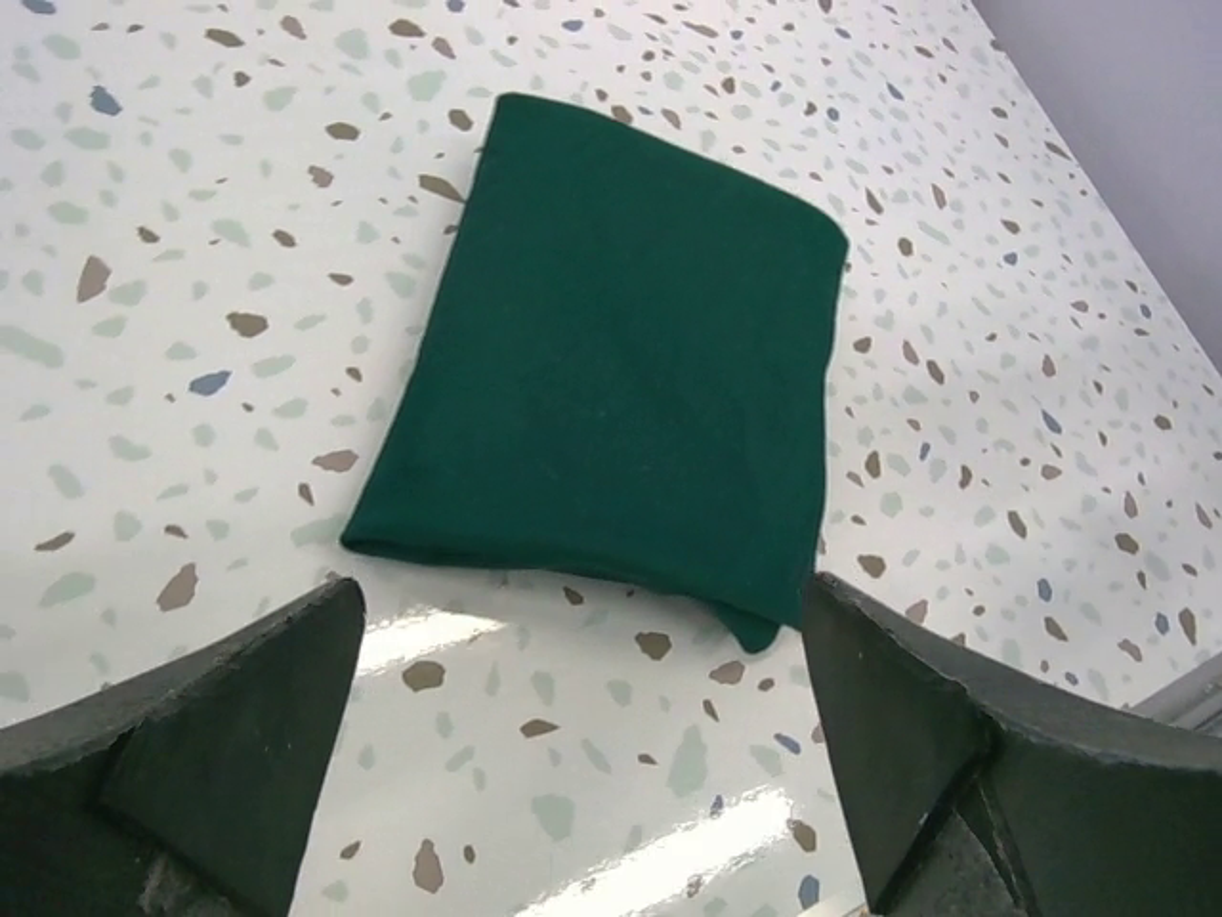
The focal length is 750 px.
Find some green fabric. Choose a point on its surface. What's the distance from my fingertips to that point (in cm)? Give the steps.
Where the fingertips would meet: at (582, 588), depth ≈ 14.8 cm
Green fabric: at (608, 419), depth ≈ 36.5 cm
Forward = object depth - fingertip depth = 36.5 - 14.8 = 21.7 cm
Right of the fingertips ≈ 0.1 cm
Down from the fingertips ≈ -4.7 cm
Distance = sqrt(forward^2 + right^2 + down^2) = sqrt(21.7^2 + 0.1^2 + (-4.7)^2) = 22.2 cm
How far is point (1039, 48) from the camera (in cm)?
76.1
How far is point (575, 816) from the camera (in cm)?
34.1
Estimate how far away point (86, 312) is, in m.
0.358
